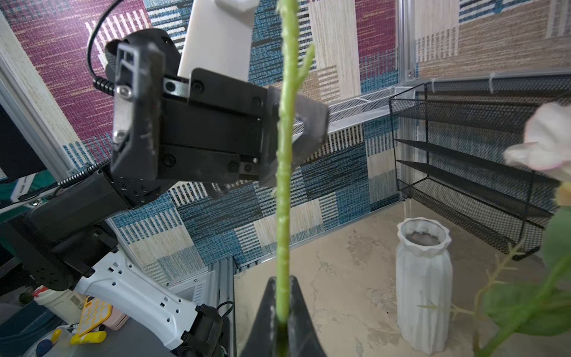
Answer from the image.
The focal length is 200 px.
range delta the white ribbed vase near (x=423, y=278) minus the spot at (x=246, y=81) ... 0.164 m
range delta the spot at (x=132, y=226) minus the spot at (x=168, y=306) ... 0.259 m
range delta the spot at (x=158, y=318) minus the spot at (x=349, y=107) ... -0.258 m
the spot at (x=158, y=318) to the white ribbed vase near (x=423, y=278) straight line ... 0.441 m
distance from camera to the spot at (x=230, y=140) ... 0.145 m
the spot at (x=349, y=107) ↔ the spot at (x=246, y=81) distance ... 0.536 m
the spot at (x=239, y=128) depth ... 0.148 m
